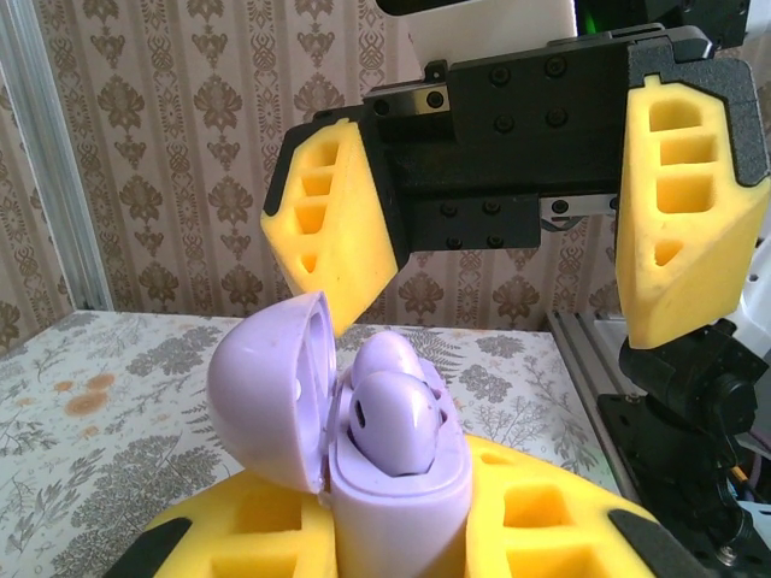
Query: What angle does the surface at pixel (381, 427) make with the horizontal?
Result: 61 deg.
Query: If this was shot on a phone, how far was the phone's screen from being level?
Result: 66 deg.
